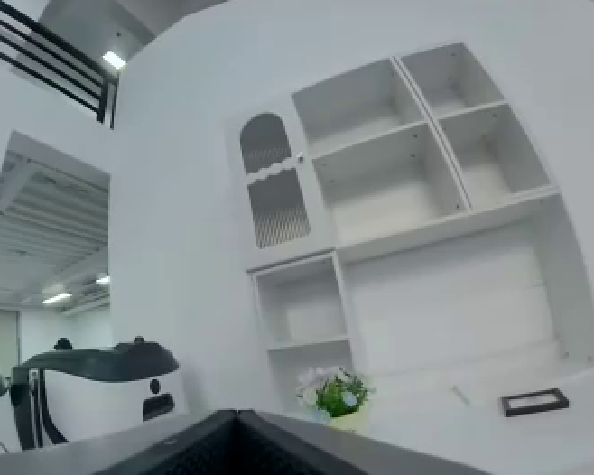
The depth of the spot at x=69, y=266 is 3.48 m.
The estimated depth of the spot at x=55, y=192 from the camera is 1.99 m.
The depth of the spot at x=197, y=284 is 1.23 m.
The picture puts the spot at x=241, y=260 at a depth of 1.19 m.
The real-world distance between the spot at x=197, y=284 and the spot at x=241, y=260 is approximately 0.26 m.
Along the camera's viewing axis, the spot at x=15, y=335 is 3.85 m out.
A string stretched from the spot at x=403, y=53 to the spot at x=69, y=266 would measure 4.94 m.
